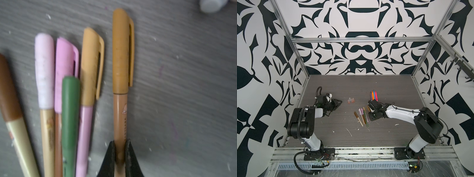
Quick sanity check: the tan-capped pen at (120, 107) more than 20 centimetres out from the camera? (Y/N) N.
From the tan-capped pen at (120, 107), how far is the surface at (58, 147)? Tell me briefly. Estimated: 7.1 centimetres.
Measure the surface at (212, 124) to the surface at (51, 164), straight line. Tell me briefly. ~15.9 centimetres
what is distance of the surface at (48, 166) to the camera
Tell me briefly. About 10.0 centimetres from the camera.
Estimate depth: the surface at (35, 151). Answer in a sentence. Its depth is about 10.9 centimetres.
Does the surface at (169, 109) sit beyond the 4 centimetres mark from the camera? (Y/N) Y.
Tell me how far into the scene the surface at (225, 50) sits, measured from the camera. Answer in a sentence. The camera is 8.1 centimetres from the surface at (225, 50).
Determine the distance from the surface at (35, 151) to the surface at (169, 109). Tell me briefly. About 14.6 centimetres apart.
